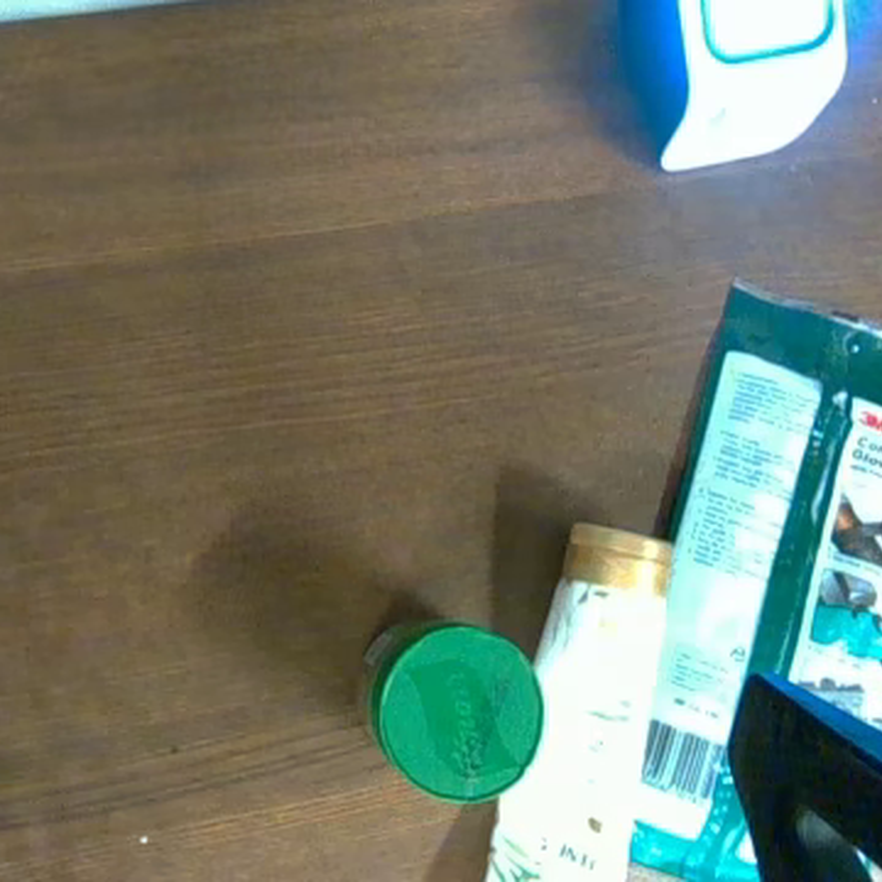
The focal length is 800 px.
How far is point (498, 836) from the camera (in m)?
0.368
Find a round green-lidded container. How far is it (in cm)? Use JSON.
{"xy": [454, 701], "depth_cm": 30.8}
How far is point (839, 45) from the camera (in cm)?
40.2
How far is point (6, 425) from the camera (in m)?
0.395
